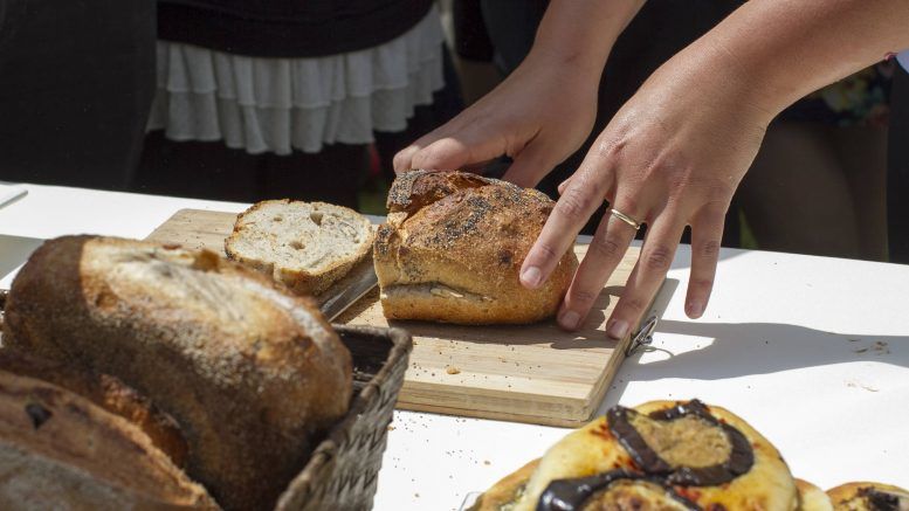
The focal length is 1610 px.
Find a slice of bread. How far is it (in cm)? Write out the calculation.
Location: (301, 242)
Edges: (227, 239), (371, 246)
Size in pixels = sqrt((371 - 227)^2 + (246 - 239)^2) = 144 px
Real size: about 10.1 cm
Depth = focal length * real size / size in pixels = 1610 * 10.1 / 144 = 112.9 cm
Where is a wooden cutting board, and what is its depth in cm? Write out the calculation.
Location: (477, 353)
Edges: (147, 237), (604, 388)
Size in pixels = sqrt((604 - 147)^2 + (388 - 237)^2) = 481 px
Real size: about 29.3 cm
Depth = focal length * real size / size in pixels = 1610 * 29.3 / 481 = 98.1 cm
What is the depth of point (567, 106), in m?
1.198
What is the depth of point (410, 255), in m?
1.053
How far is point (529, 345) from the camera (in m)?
1.019
